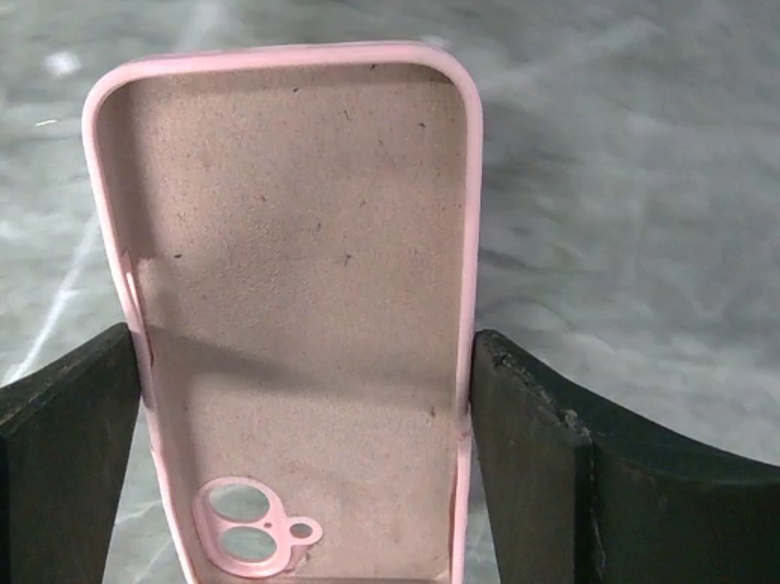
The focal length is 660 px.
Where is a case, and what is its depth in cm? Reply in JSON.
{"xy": [285, 157], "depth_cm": 12.5}
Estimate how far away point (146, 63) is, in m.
0.12
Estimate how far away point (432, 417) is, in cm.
14.9
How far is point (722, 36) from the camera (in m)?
0.14
